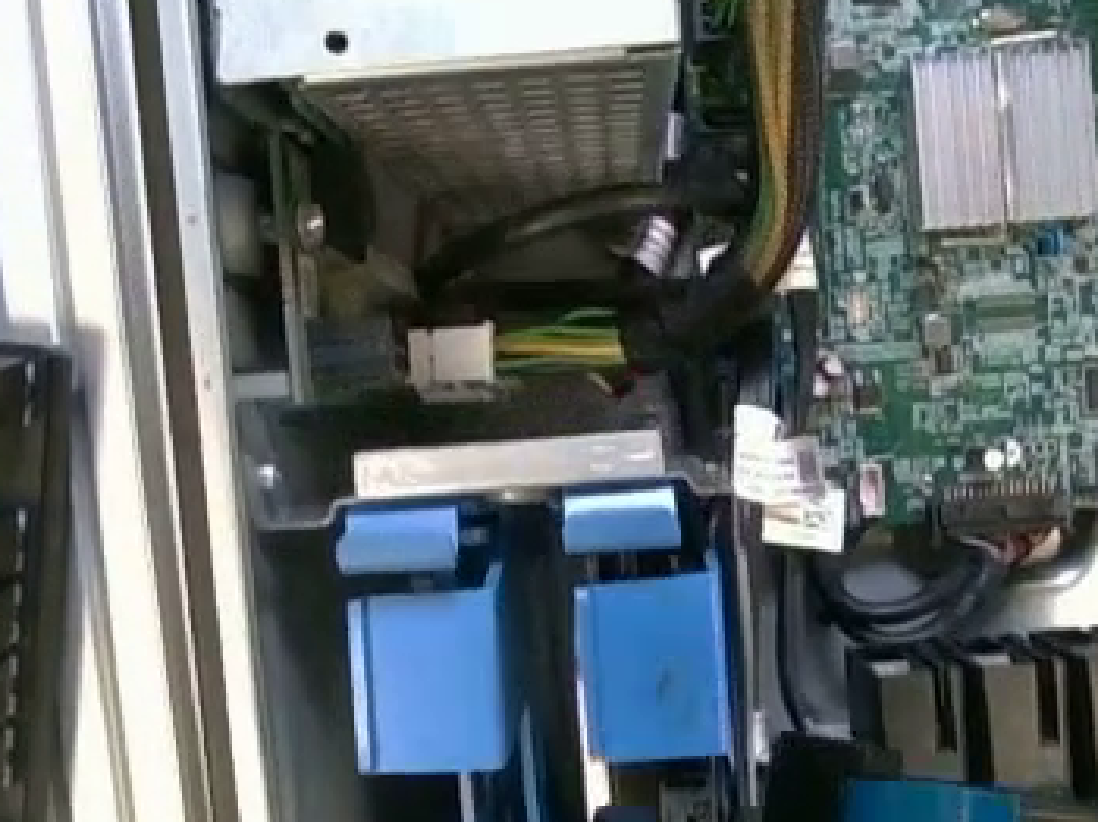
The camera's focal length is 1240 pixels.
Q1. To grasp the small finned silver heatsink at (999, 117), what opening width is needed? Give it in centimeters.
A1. 4.3 cm

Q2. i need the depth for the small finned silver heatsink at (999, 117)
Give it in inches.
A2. 11.9 in

